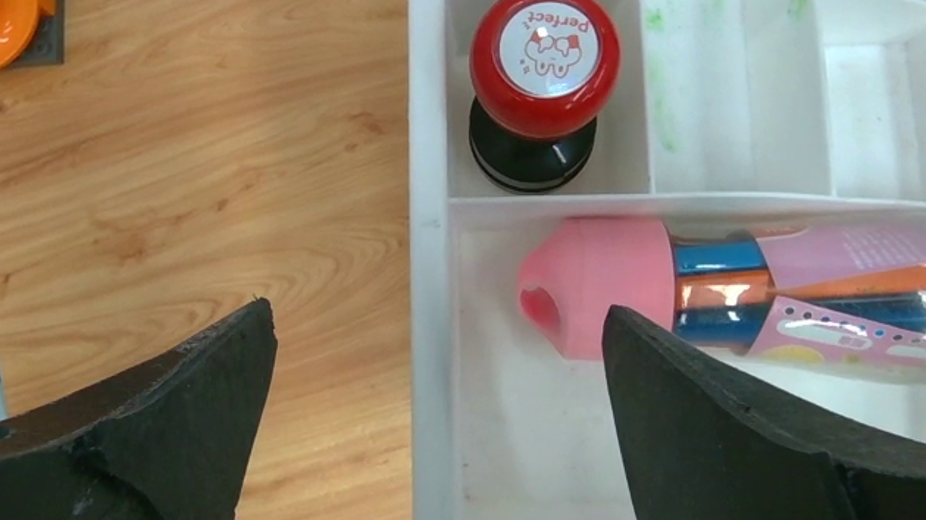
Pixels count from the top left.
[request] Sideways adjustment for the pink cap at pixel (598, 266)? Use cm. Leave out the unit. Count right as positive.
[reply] 4.3
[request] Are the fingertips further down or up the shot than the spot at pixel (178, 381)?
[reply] up
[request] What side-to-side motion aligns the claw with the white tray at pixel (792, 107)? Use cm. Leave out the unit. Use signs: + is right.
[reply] 11.0
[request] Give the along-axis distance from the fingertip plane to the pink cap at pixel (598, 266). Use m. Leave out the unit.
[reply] 0.022
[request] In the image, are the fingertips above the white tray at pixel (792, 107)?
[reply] no
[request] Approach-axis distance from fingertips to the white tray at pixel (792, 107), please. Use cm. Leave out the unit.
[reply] 7.6
